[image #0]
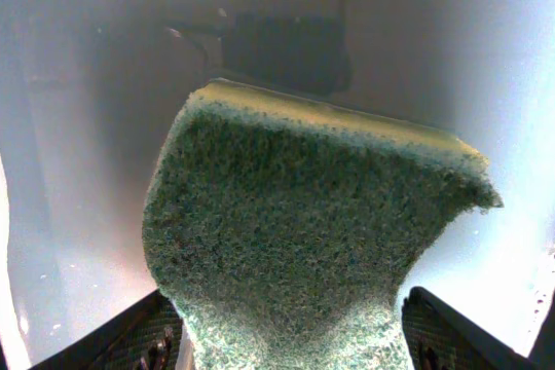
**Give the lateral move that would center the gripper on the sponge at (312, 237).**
right: 5 mm

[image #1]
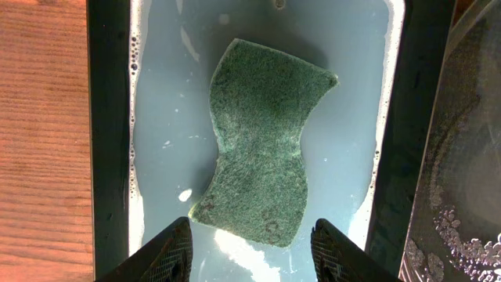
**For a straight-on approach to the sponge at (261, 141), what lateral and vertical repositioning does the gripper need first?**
right: 6 mm, then up: 5 mm

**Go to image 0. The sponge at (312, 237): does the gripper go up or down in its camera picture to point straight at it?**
up

